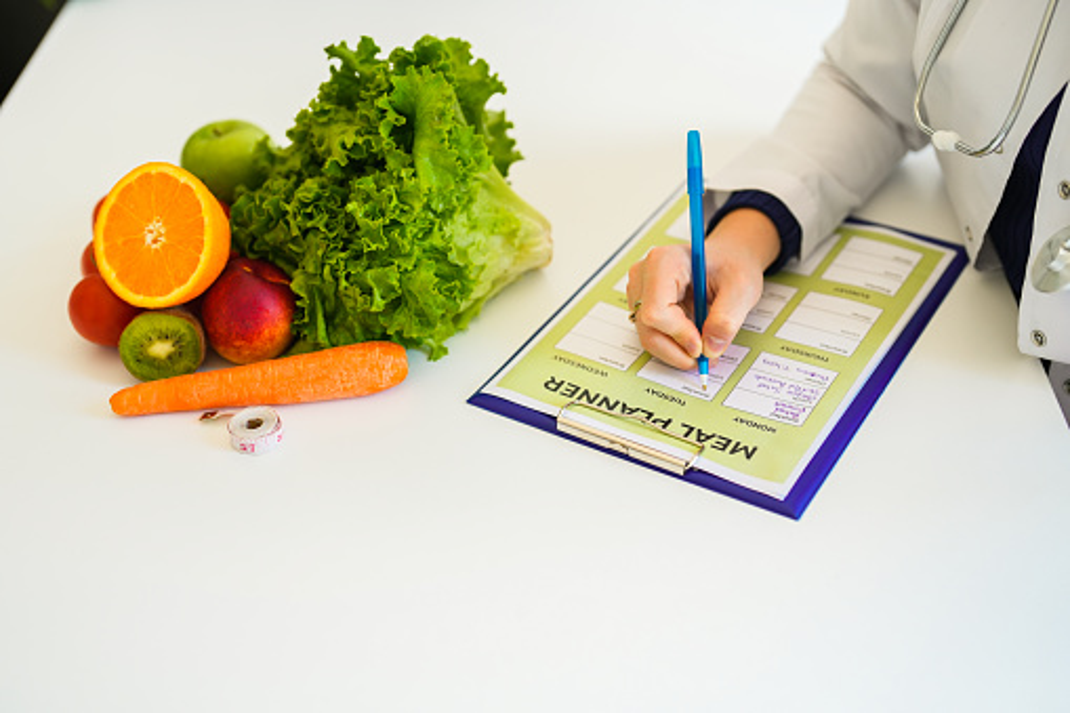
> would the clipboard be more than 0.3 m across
no
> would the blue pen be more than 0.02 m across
no
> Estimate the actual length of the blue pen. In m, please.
0.158 m
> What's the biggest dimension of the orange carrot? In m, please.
0.187 m
